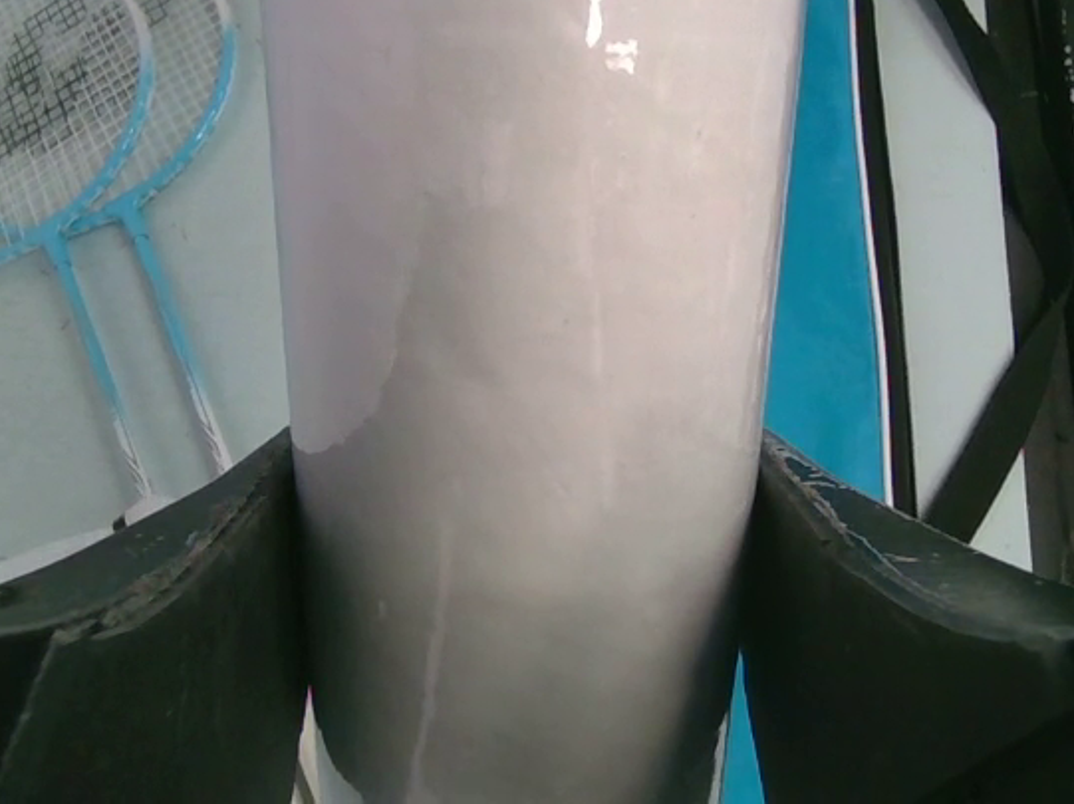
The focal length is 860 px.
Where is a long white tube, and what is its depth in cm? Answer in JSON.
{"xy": [531, 4], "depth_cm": 7.8}
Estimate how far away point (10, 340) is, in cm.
44.7
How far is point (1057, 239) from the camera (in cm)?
38.0
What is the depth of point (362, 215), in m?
0.086
